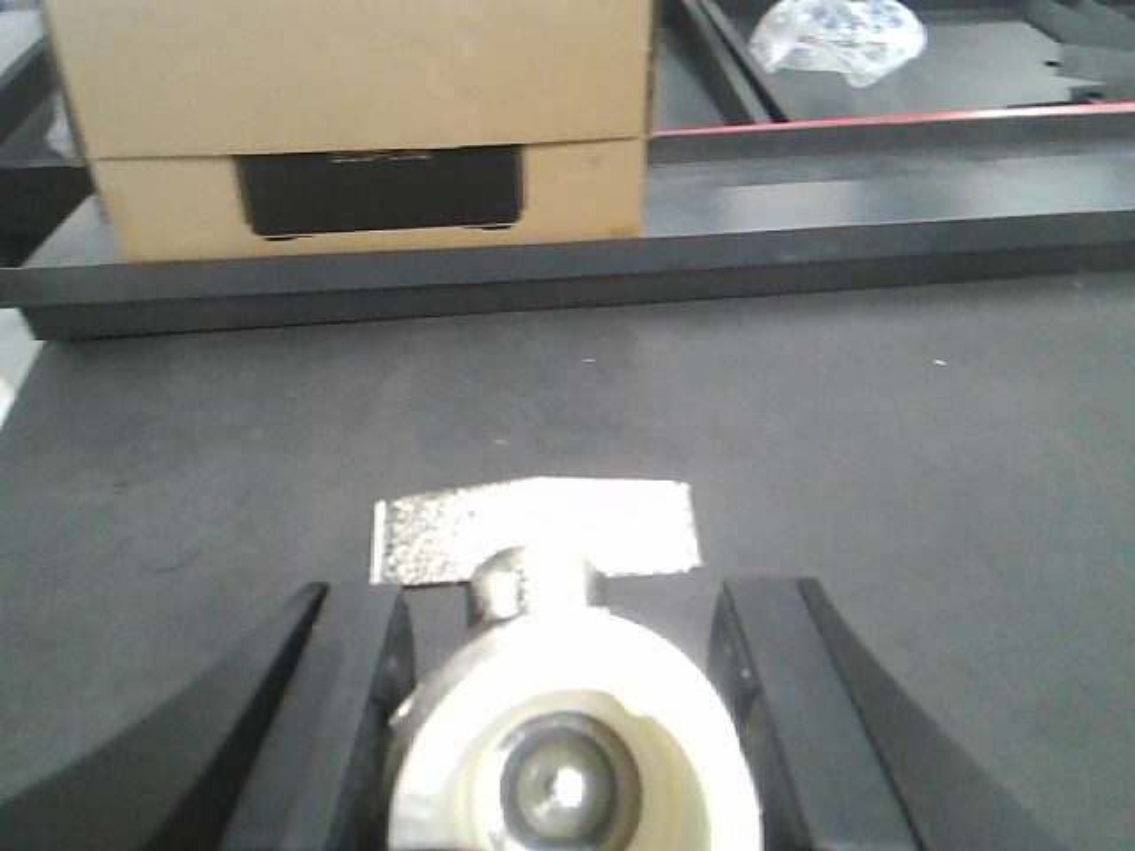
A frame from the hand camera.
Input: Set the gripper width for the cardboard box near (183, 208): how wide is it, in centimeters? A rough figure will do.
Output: 9 centimeters
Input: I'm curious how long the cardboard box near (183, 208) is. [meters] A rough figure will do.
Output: 0.46 meters
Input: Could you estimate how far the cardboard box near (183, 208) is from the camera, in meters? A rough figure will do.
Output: 0.75 meters
